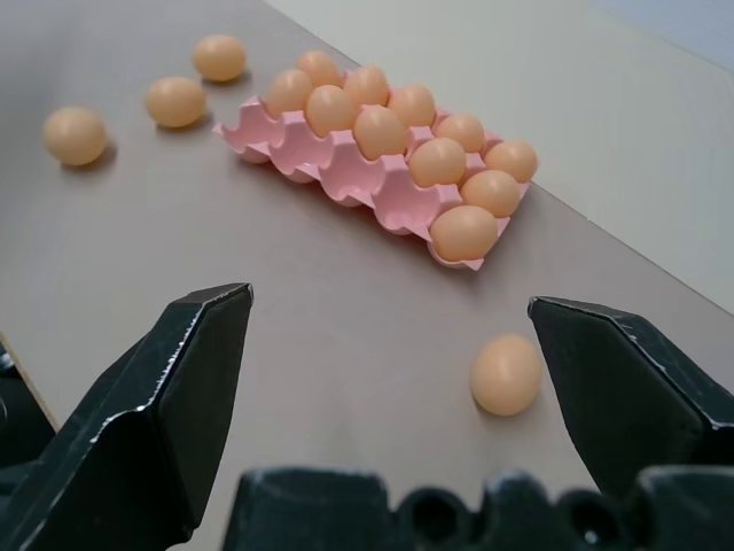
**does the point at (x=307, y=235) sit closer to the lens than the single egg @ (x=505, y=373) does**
no

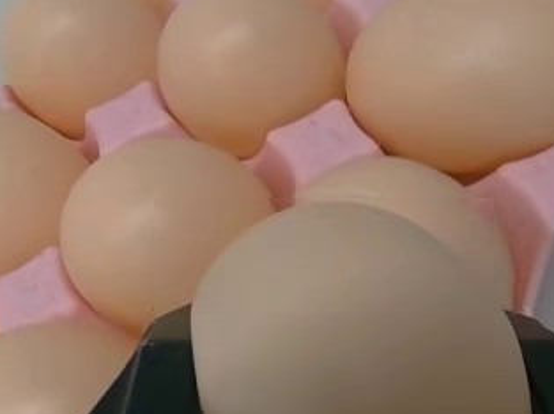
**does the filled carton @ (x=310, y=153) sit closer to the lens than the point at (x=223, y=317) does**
no

